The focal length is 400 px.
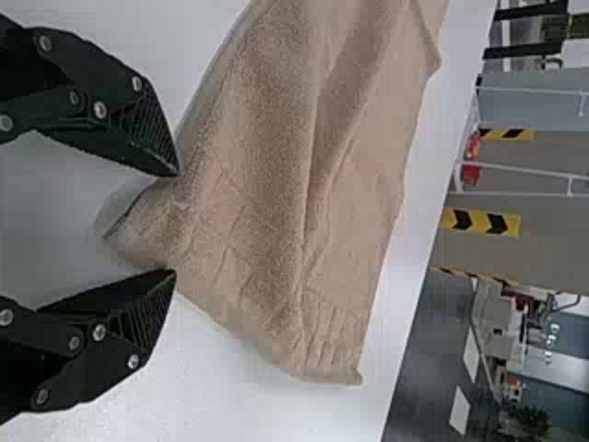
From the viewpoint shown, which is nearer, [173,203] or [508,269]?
[173,203]

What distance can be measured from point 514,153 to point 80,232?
259.5cm

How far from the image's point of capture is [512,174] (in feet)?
7.398

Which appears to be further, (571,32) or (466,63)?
(571,32)

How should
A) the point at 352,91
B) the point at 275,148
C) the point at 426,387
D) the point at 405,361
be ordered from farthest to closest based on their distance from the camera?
the point at 426,387 → the point at 405,361 → the point at 352,91 → the point at 275,148

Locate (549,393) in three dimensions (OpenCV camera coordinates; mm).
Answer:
(7839, 5298, 11814)

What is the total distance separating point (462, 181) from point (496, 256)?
592 millimetres

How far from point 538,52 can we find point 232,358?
8.182 ft

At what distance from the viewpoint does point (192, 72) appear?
0.226m

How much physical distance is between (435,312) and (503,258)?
6.395 feet

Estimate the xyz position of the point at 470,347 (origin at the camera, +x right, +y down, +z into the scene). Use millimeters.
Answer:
(2912, 2089, 6458)

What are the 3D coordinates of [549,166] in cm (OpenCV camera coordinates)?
(144.7, -30.9, 218.1)

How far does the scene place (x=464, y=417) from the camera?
22.557 ft

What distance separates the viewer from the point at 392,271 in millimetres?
506

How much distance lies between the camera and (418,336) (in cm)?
376.4

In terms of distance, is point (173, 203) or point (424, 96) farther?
point (424, 96)

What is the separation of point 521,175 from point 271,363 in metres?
2.373

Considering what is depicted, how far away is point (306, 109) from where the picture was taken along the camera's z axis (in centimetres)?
26.3

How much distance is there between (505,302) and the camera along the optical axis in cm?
653.3

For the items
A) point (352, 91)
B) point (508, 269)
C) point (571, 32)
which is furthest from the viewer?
point (571, 32)

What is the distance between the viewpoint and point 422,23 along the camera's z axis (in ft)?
1.492

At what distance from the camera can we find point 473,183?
2152 millimetres

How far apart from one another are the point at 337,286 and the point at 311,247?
0.074 meters
